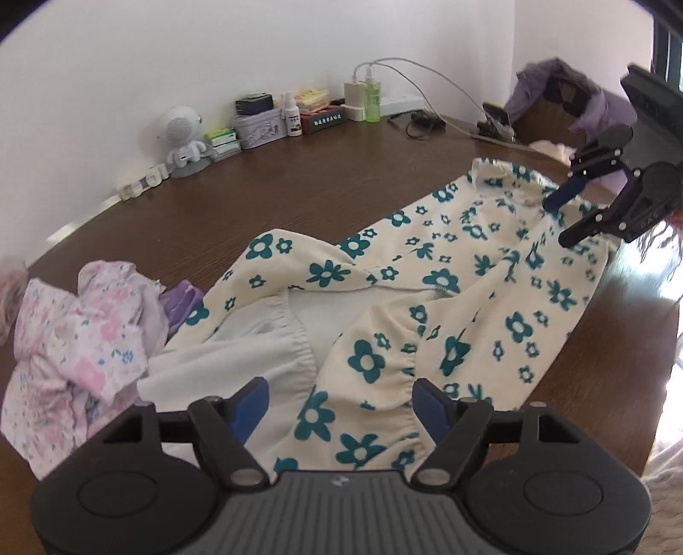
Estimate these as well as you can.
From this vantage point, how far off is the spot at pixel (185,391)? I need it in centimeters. 18.9 cm.
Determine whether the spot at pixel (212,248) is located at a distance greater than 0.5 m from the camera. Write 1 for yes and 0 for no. 0
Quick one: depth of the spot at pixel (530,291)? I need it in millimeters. 253 mm.
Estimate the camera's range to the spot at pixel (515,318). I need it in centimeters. 23.6 cm.
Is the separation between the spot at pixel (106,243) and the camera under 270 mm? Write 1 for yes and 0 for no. 0
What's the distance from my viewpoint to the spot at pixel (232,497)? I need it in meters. 0.052 m.
